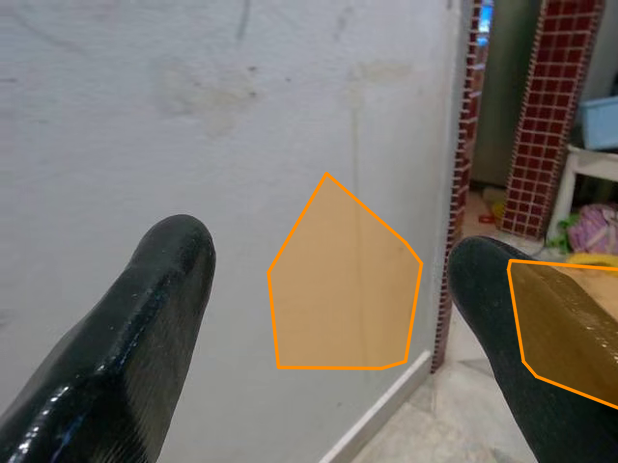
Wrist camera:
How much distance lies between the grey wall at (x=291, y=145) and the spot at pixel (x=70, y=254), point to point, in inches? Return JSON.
{"estimate_in": 10.8}

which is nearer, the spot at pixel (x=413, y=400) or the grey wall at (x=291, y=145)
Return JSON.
{"estimate": "grey wall at (x=291, y=145)"}

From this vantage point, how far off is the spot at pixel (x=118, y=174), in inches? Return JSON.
{"estimate_in": 14.1}

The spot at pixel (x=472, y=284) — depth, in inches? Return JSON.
{"estimate_in": 3.8}

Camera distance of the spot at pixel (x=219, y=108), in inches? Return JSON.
{"estimate_in": 16.2}

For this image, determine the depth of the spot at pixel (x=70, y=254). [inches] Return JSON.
{"estimate_in": 13.7}

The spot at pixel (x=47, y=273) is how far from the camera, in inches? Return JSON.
{"estimate_in": 13.4}

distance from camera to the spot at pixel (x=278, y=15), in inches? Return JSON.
{"estimate_in": 16.9}

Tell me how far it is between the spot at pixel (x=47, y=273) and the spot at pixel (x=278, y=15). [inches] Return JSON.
{"estimate_in": 13.6}

